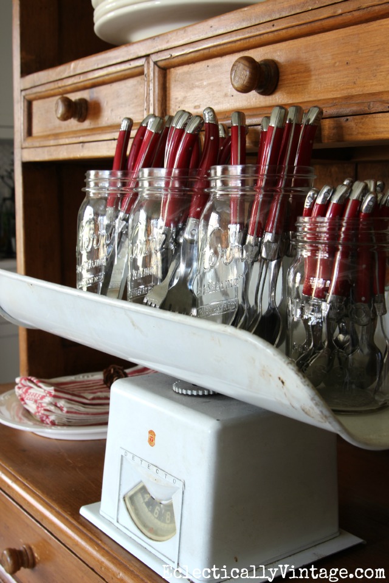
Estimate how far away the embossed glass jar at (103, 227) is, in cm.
78.7
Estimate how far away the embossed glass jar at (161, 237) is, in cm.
68.7
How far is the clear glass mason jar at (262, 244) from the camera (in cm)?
59.8
